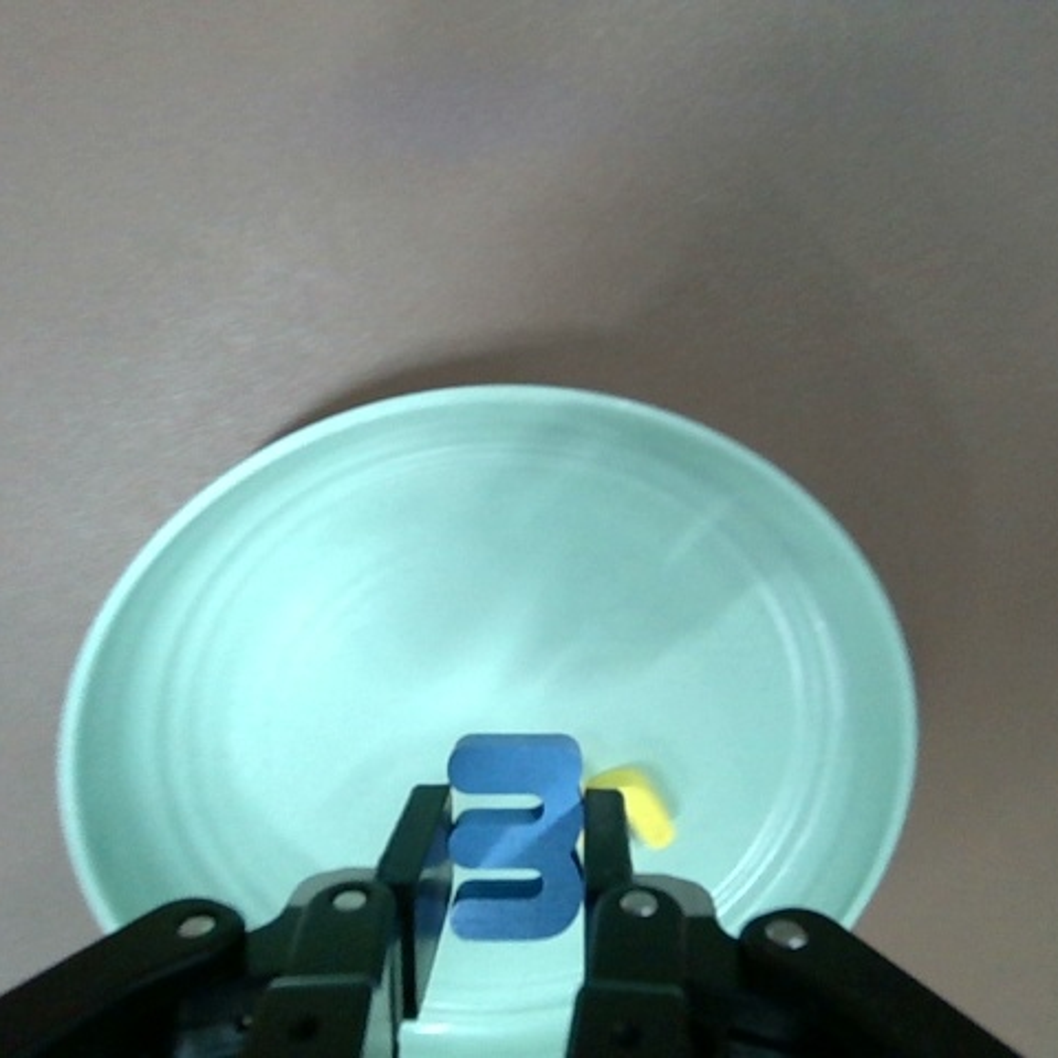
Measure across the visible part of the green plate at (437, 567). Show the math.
Real span ≈ 18.2 cm
Edge pixels: (80, 656), (907, 658)
Apparent span = √((907 - 80)² + (658 - 656)²) = 827 px
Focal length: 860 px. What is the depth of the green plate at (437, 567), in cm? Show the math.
Depth = focal length × real span / apparent span = 860 × 18.2 / 827 = 18.9 cm
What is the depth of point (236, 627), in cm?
20.2
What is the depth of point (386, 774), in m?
0.222
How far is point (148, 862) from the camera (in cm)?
20.9
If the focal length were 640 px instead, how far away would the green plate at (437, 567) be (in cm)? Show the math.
Depth = focal length × real span / apparent span = 640 × 18.2 / 827 = 14.1 cm
